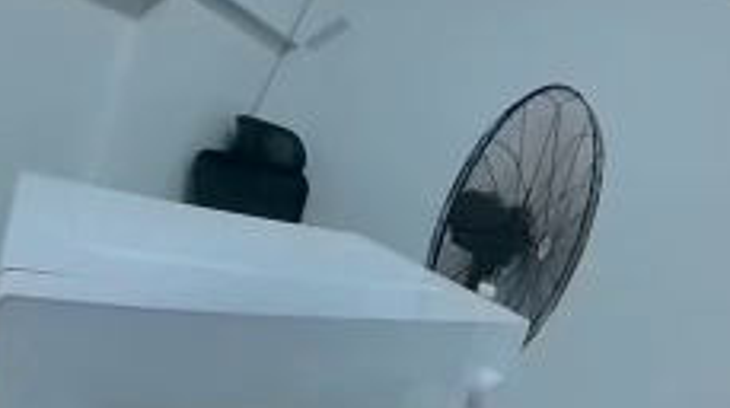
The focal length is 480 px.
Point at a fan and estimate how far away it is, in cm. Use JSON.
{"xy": [524, 199], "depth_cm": 119.2}
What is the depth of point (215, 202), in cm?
150.4
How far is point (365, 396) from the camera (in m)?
0.349
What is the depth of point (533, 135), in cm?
115.8
